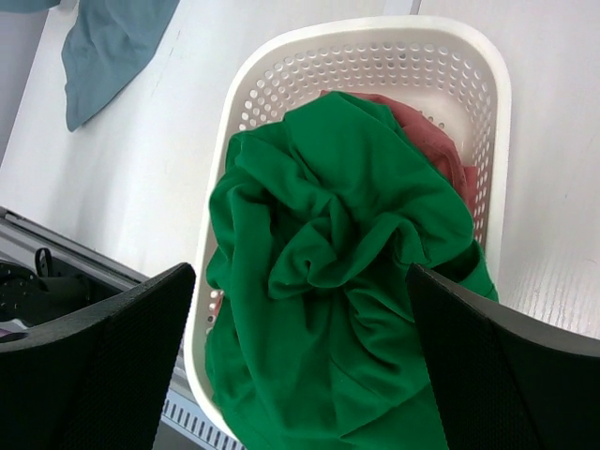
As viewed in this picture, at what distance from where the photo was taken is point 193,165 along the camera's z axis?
0.46 meters

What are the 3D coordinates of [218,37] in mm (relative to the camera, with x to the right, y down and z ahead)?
(-110, -245, 470)

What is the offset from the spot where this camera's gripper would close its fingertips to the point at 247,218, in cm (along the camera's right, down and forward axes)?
(-3.6, -2.2, 9.0)

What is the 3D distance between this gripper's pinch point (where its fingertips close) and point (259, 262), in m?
0.09

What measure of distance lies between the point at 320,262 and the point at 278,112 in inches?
7.76

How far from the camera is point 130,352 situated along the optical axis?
9.7 cm

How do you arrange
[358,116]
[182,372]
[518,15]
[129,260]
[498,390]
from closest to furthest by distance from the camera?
[498,390]
[358,116]
[518,15]
[182,372]
[129,260]

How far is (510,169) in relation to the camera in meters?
0.32

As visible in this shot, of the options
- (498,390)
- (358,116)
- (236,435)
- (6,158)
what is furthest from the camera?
(6,158)

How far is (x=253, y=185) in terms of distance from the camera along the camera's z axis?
258mm

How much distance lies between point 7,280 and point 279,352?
0.35m

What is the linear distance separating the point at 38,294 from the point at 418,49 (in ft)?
1.56

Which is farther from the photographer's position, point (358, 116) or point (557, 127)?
point (557, 127)

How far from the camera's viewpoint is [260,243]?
0.775ft

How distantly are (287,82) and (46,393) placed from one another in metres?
0.34

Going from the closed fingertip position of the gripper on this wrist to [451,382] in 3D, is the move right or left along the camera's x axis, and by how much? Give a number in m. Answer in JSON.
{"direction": "right", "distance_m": 0.044}

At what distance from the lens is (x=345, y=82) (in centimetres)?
36.0

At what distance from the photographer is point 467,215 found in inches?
8.67

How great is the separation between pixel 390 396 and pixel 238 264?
0.12 m

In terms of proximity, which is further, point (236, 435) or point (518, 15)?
point (518, 15)

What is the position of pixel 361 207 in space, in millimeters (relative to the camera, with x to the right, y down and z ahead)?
(39, -14, 254)

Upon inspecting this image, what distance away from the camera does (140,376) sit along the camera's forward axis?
0.337 ft

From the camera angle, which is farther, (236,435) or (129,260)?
(129,260)

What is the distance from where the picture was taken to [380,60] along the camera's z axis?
32.3 cm

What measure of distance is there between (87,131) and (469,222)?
55.7 cm

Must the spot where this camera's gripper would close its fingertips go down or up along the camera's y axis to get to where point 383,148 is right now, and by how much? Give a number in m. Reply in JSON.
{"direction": "up", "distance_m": 0.068}

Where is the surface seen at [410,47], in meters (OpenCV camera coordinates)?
(0.087, -0.148, 0.298)
